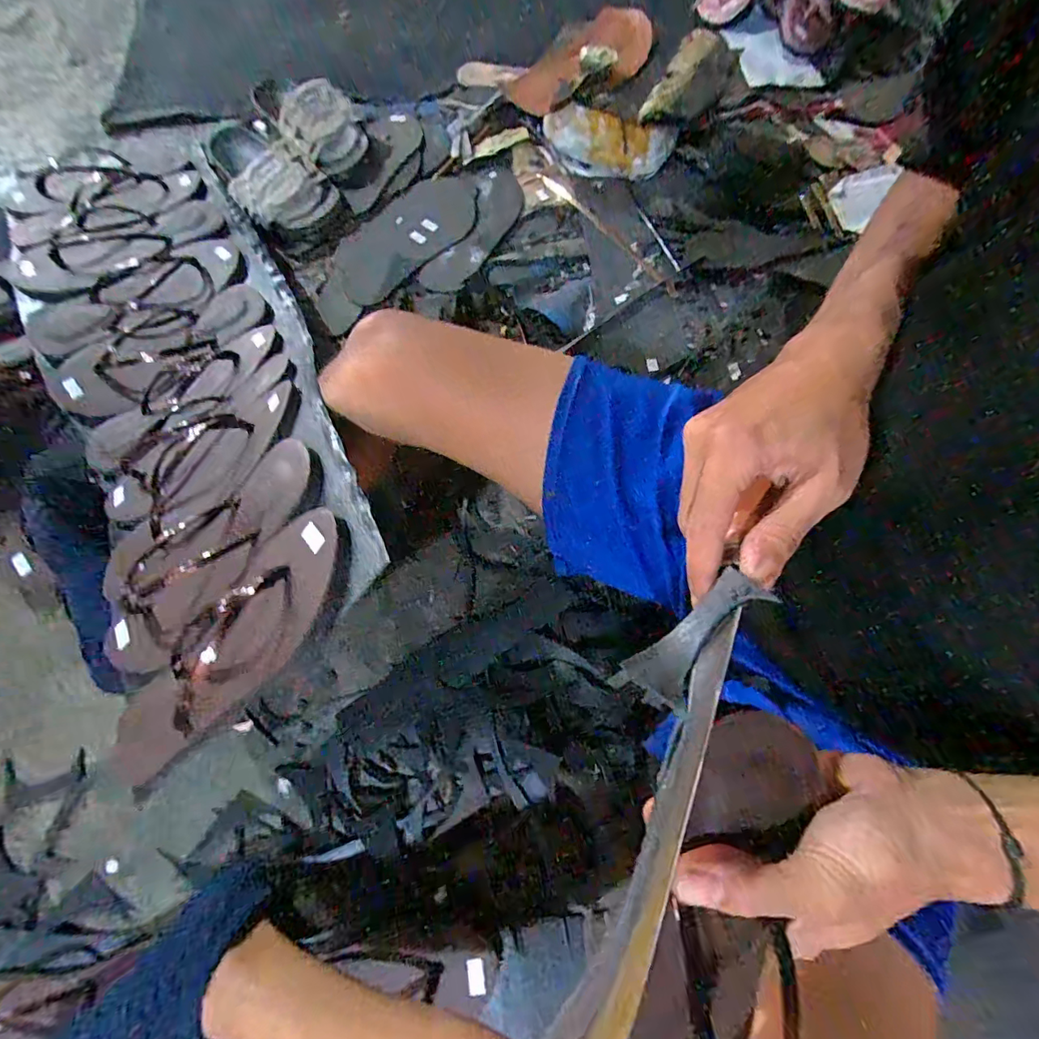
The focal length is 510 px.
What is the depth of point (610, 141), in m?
0.712
